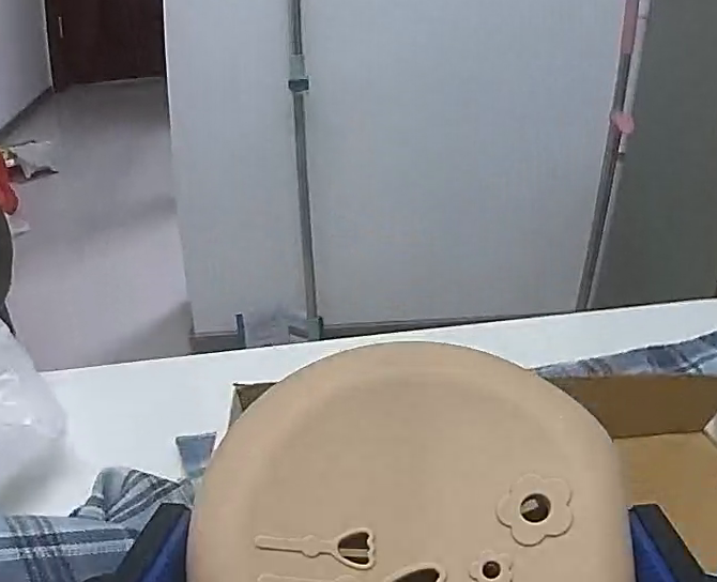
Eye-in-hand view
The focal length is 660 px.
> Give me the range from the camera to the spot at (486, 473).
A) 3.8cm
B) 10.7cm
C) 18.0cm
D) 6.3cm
B
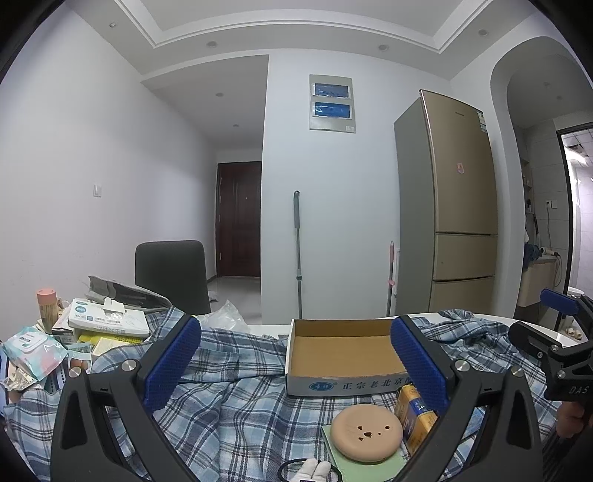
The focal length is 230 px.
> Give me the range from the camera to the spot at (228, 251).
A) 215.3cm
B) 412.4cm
B
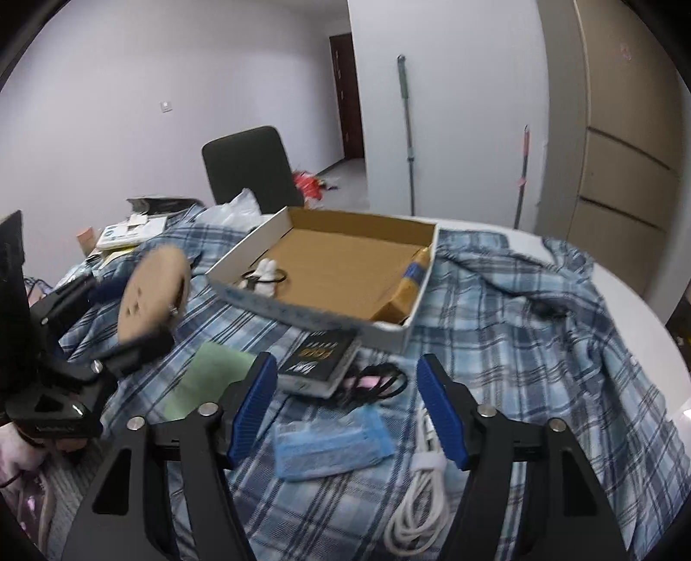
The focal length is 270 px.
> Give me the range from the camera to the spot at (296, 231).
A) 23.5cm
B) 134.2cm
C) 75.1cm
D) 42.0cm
D
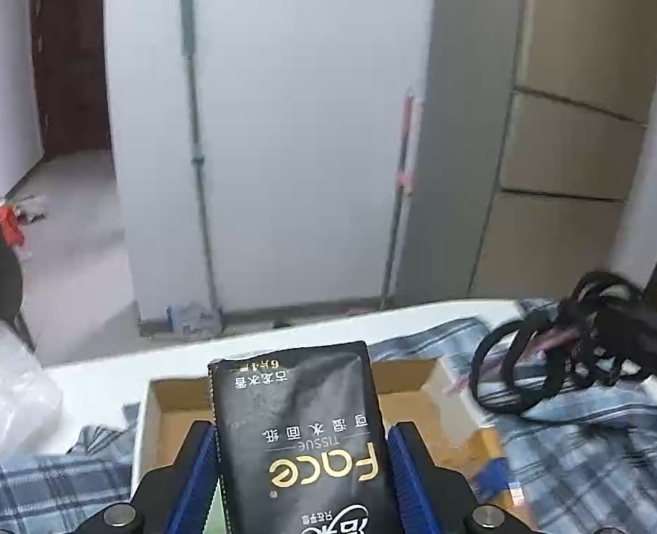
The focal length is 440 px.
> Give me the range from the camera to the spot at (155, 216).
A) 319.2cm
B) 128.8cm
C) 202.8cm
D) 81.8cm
B
